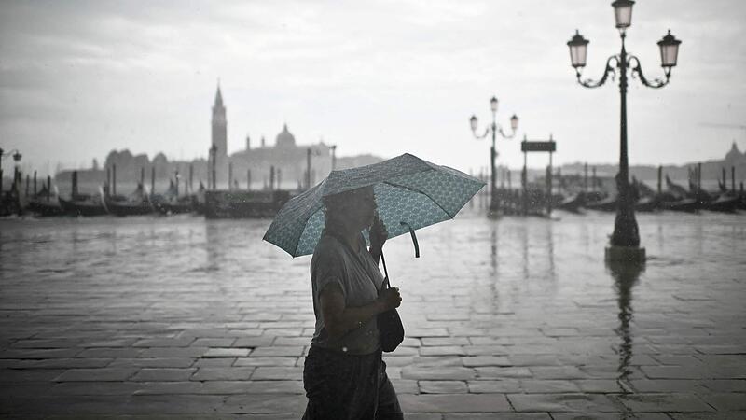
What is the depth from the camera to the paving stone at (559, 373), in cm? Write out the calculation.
Opposite edges: (531, 372), (582, 371)
True span across the view ~ 33.9 cm
Span in the image = sqrt((582 - 531)**2 + (372 - 371)**2) = 51 px
Focal length ~ 670 px
Distance from the camera = focal length * true span / span in the image = 670 * 33.9 / 51 = 445.4 cm
